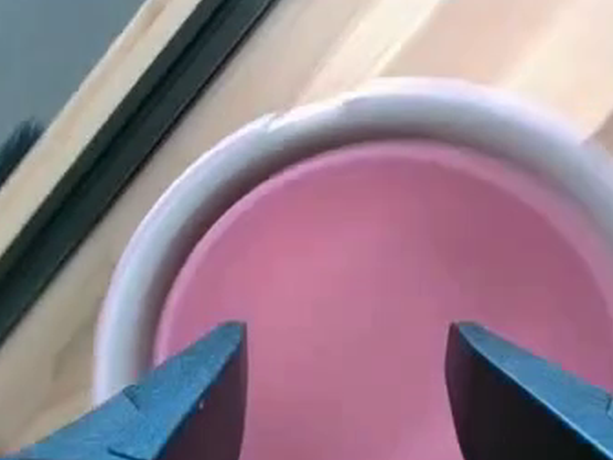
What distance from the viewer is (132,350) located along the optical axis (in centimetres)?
18.5

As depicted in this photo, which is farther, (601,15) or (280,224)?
(601,15)

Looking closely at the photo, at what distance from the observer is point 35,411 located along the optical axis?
0.267m

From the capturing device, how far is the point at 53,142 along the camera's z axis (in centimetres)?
24.9

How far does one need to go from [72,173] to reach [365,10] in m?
0.142

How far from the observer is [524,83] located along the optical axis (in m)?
0.254

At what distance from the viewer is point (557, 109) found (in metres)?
0.254

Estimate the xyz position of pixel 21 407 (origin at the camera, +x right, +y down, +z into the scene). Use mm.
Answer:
(-132, 82, 267)

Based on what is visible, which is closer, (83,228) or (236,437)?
(236,437)

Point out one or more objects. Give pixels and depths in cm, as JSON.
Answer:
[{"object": "white bowl", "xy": [432, 109], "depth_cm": 17.5}]

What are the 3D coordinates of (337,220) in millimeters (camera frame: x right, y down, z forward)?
(10, -3, 194)

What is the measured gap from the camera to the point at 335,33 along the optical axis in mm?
253

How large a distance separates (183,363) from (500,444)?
4.6cm

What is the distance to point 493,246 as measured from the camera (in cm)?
19.1

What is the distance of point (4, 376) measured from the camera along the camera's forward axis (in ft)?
0.871

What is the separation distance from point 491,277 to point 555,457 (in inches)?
5.10

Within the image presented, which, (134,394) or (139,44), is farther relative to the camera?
(139,44)
